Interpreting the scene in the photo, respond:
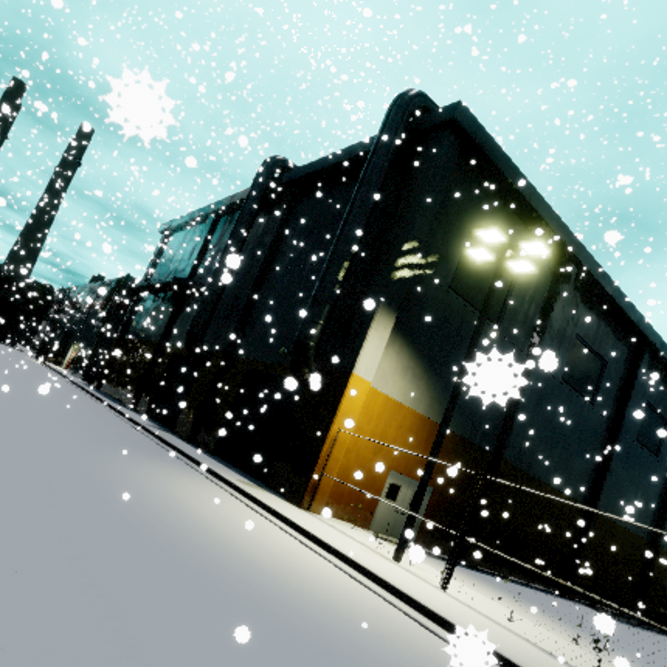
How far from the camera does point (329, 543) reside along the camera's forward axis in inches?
464

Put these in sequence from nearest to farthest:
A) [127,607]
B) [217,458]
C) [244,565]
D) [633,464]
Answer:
[127,607], [244,565], [217,458], [633,464]

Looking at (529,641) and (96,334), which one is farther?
(96,334)

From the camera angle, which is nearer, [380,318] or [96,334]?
[380,318]

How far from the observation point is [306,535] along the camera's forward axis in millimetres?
12405

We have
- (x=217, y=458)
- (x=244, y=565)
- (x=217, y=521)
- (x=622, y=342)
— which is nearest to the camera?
(x=244, y=565)

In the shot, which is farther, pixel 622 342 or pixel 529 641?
pixel 622 342

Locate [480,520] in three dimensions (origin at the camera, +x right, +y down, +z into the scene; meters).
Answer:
(6.40, 8.40, 22.62)

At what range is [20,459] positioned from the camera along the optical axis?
8304 millimetres

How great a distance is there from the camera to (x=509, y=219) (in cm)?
2343

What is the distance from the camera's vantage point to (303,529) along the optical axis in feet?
41.3

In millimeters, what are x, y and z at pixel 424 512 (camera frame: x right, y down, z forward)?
(3731, 7629, 21174)

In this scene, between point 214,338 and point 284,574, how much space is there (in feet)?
68.0

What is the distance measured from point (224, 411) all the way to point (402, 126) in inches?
573

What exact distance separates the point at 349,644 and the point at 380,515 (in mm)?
13676

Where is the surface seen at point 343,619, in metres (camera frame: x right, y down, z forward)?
(0.13, 4.33, 7.29)

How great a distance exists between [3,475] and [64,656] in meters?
4.77

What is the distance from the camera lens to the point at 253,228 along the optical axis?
99.9 ft

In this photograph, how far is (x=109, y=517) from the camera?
7233mm

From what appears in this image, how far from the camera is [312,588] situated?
8266 millimetres

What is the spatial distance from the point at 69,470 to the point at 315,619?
5629mm

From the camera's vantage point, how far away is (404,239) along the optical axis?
18.7m

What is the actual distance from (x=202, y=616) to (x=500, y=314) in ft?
68.2
